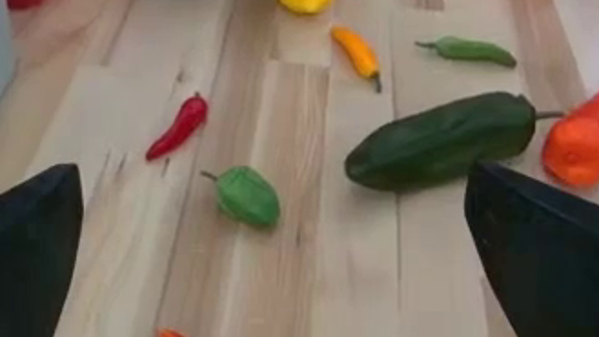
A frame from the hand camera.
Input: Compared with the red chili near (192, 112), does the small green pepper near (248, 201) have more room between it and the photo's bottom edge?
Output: no
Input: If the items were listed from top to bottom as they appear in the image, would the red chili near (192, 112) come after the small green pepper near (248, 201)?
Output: no
